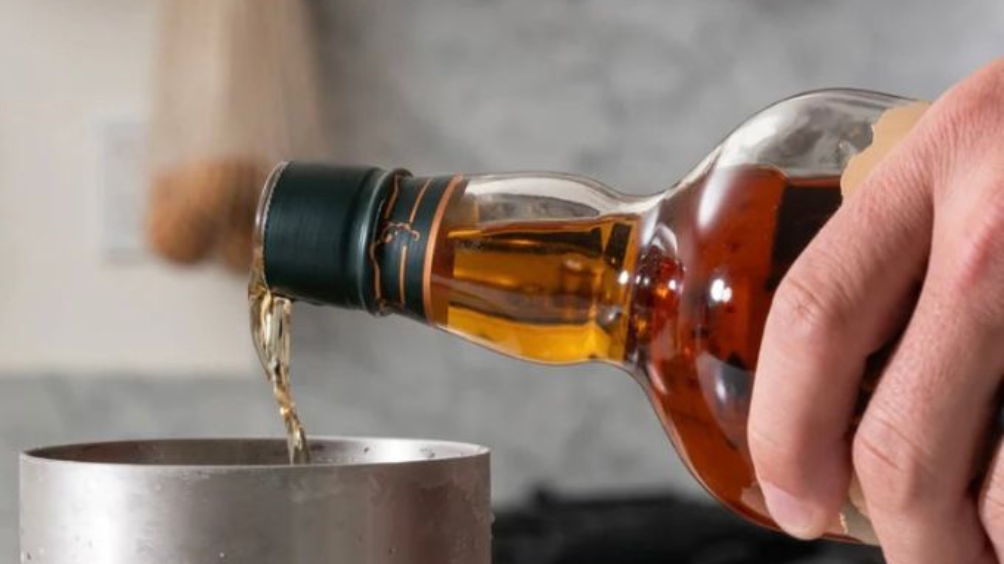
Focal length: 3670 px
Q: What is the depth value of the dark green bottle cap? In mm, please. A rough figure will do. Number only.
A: 908
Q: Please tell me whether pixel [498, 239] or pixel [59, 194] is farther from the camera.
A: pixel [59, 194]
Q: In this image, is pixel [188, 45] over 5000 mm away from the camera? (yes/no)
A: No.
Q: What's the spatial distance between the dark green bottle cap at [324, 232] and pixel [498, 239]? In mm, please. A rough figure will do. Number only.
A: 86
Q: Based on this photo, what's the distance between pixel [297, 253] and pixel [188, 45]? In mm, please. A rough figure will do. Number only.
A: 1429
